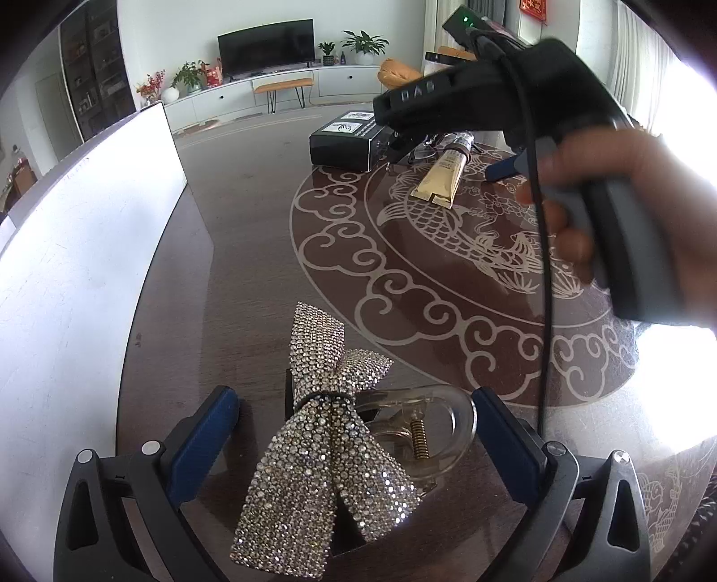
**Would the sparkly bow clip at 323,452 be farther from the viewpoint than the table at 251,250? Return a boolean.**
False

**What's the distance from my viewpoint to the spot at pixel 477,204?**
In camera coordinates, the spot at pixel 477,204 has a depth of 20.2 centimeters.

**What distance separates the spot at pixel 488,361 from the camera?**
The distance from the camera to the spot at pixel 488,361 is 12.4 centimeters.

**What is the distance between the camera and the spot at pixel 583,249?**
From where the picture was taken, the spot at pixel 583,249 is about 9.0 centimeters away.

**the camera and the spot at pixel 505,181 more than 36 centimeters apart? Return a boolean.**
False

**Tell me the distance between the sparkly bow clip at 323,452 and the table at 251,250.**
The actual distance between the sparkly bow clip at 323,452 and the table at 251,250 is close to 14.0 centimeters.

